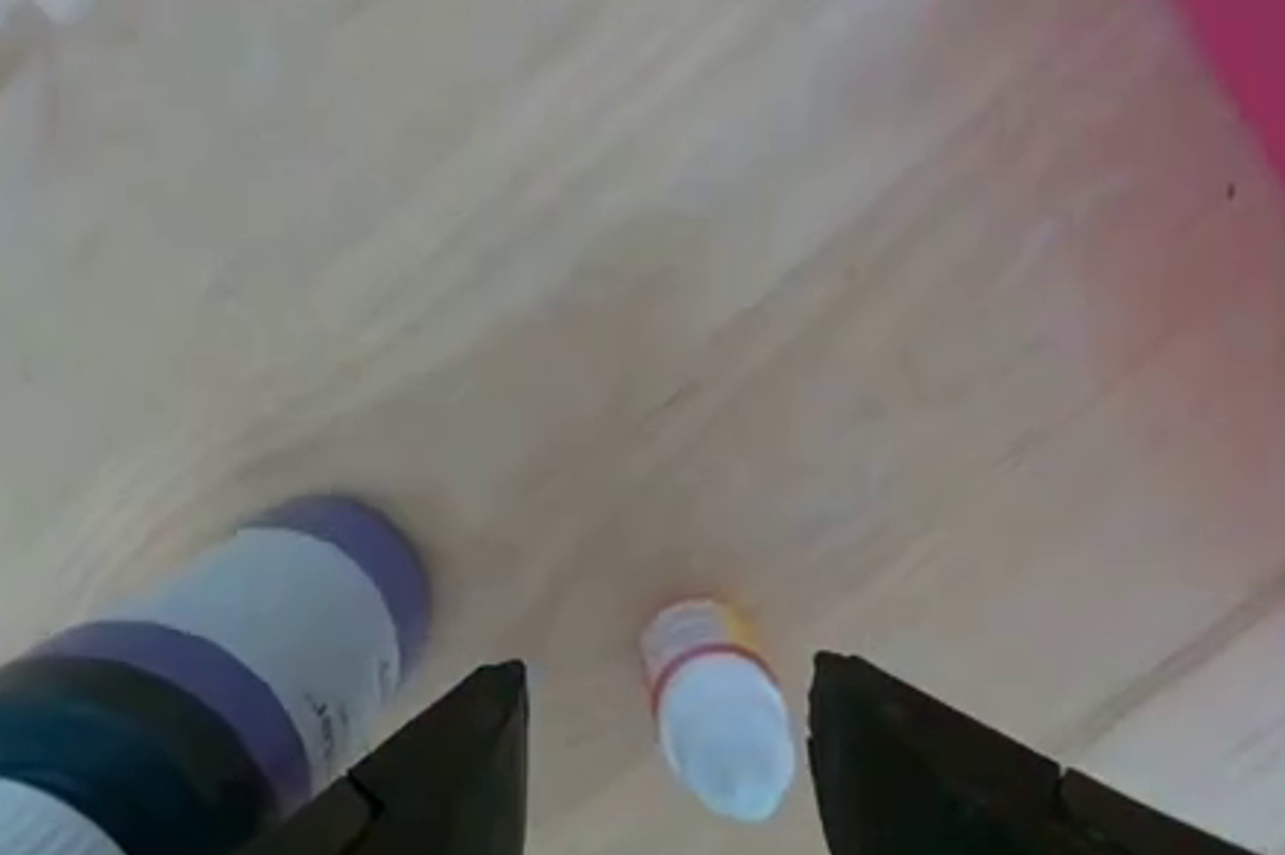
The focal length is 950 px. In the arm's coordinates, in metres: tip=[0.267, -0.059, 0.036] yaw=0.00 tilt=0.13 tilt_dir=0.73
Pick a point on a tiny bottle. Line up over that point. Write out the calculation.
Tiny bottle: pixel (718, 707)
Going straight down, the gripper lands at: (613, 569)
Offset right in the picture ~ 0.010 m
Offset up in the picture ~ -0.008 m
Picture right, in the arm's axes = (cos(yaw), sin(yaw)) = (cos(0.00), sin(0.00)) = (1.000, 0.000)
Picture up, in the arm's axes = (-sin(yaw), cos(yaw)) = (0.000, 1.000)
Move = offset right * picture right + offset up * picture up = 0.010 * (1.000, 0.000) + (-0.008) * (0.000, 1.000) = (0.010, -0.008) m
Goal = tip + move = (0.267, -0.059) + (0.010, -0.008) = (0.277, -0.067) m
Length of the move = sqrt(0.010**2 + (-0.008)**2) = 0.013 m
Lined up to begin with (within 0.02 m)? 0.013 < 0.02, so yes
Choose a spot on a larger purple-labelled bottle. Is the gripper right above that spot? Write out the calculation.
Larger purple-labelled bottle: pixel (200, 698)
Going straight down, the gripper lands at: (613, 569)
Offset right in the picture ~ -0.047 m
Offset up in the picture ~ 0.007 m (measured in the arm's xy plane; from this camera angle, the point appears below the landing spot)
Picture right, in the arm's axes = (cos(yaw), sin(yaw)) = (cos(0.00), sin(0.00)) = (1.000, 0.000)
Picture up, in the arm's axes = (-sin(yaw), cos(yaw)) = (0.000, 1.000)
Move = offset right * picture right + offset up * picture up = -0.047 * (1.000, 0.000) + 0.007 * (0.000, 1.000) = (-0.047, 0.007) m
Goal = tip + move = (0.267, -0.059) + (-0.047, 0.007) = (0.220, -0.052) m
Length of the move = sqrt((-0.047)**2 + 0.007**2) = 0.048 m
Lined up (within 0.02 m)? 0.048 >= 0.02, so no
